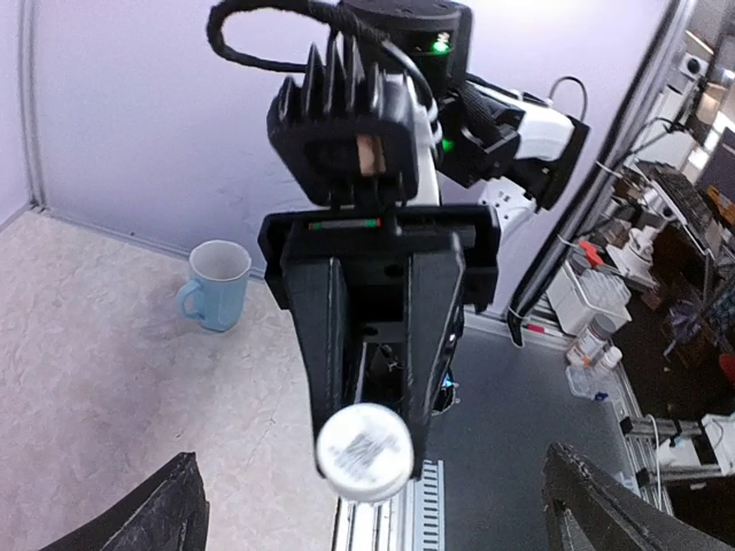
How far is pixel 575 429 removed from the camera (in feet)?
1.93

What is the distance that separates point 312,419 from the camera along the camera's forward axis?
0.427ft

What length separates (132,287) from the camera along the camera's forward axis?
1.842ft

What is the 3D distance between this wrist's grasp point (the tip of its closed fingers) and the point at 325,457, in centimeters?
1.6

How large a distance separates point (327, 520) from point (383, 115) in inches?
17.30

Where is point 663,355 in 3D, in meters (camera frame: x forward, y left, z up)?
(2.406, -2.168, -0.582)

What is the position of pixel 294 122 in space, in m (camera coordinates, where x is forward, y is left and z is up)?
(0.088, 0.017, 0.036)

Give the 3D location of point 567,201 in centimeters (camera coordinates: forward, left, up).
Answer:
(61.3, -33.1, 12.4)

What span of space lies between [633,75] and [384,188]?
0.60 metres

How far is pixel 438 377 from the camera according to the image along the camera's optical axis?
0.14 metres

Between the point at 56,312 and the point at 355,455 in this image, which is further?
the point at 56,312

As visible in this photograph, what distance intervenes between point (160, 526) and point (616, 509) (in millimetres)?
96

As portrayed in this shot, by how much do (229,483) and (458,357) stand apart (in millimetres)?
411

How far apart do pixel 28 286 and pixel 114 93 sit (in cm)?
34.8

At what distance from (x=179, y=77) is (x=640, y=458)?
1.01 meters

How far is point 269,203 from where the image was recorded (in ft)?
2.17

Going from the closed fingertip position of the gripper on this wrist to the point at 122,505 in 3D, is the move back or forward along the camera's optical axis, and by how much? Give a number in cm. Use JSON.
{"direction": "back", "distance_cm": 3.0}

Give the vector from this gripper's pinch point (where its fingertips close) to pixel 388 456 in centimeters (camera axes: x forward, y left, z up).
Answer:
(0.8, -0.4, 0.2)

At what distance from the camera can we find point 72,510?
0.30 metres

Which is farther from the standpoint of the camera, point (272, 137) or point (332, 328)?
point (332, 328)

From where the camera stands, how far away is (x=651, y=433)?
1.955ft

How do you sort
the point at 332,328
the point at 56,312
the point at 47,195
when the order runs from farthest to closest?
the point at 47,195, the point at 56,312, the point at 332,328

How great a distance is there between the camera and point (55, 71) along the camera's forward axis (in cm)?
51.0

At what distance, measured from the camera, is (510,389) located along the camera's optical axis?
2.050 feet

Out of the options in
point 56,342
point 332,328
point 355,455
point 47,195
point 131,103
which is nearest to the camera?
point 355,455

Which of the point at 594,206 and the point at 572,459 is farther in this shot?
the point at 594,206

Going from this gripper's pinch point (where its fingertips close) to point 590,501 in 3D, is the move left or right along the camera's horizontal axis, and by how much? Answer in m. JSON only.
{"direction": "right", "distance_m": 0.046}
